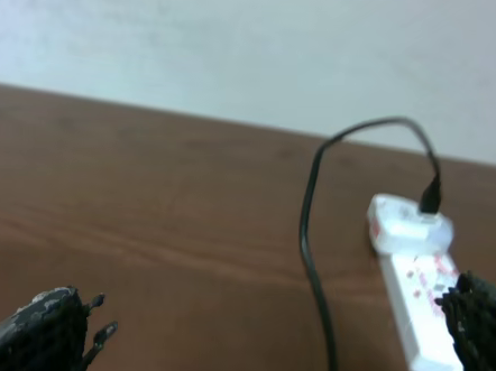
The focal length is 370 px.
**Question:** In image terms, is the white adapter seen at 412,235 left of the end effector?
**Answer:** No.

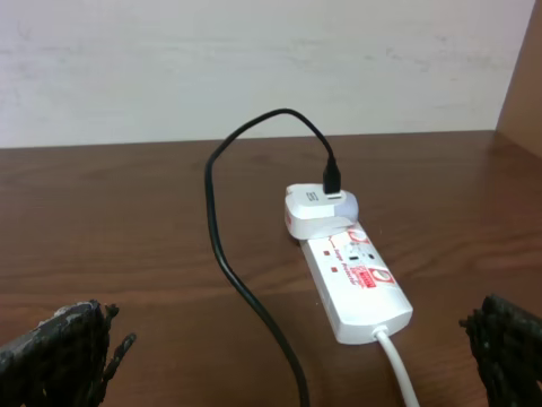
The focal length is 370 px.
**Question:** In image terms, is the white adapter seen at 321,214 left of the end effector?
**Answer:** No.

